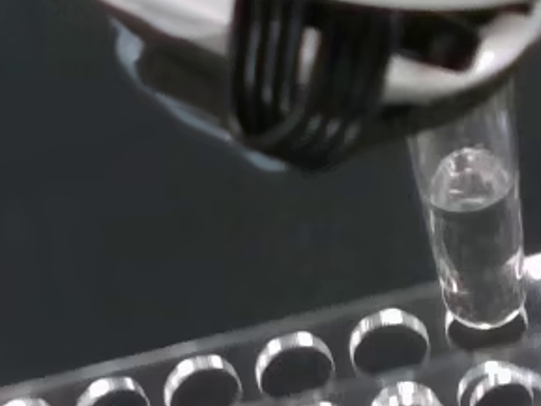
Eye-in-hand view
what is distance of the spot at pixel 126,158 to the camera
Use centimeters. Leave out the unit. 45.5
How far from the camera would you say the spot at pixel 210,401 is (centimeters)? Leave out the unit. 35.8
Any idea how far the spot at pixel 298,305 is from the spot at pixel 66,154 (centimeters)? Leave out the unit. 13.1
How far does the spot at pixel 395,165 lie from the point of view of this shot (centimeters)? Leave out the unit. 42.1
